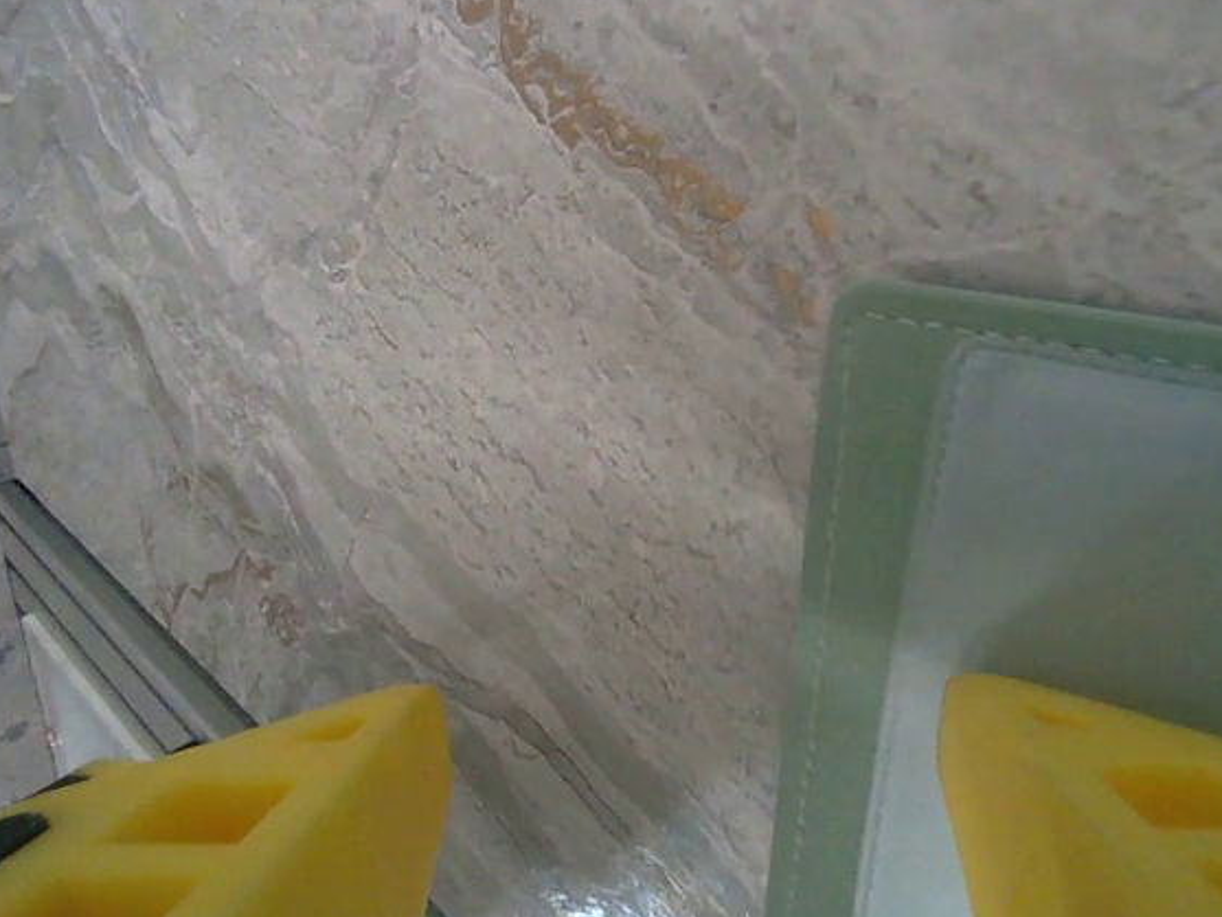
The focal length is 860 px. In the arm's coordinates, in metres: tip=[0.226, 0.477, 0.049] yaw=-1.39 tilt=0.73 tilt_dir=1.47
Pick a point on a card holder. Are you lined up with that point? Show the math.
Card holder: at (858, 595)
Spot straight below the gripper: (829, 620)
Gap right in the image ≈ 0.004 m
Gap up in the image ≈ 0.005 m
Image right, in the arm's axes = (cos(yaw), sin(yaw)) = (cos(-1.39), sin(-1.39)) = (0.180, -0.984)
Image up, in the arm's axes = (-sin(yaw), cos(yaw)) = (0.984, 0.180)
Move = gap right * image right + gap up * image up = 0.004 * (0.180, -0.984) + 0.005 * (0.984, 0.180) = (0.006, -0.003) m
Target = tip + move = (0.226, 0.477) + (0.006, -0.003) = (0.232, 0.474) m
Length of the move = sqrt(0.006^2 + (-0.003)^2) = 0.007 m
Lined up (within 0.02 m)? 0.007 < 0.02, so yes
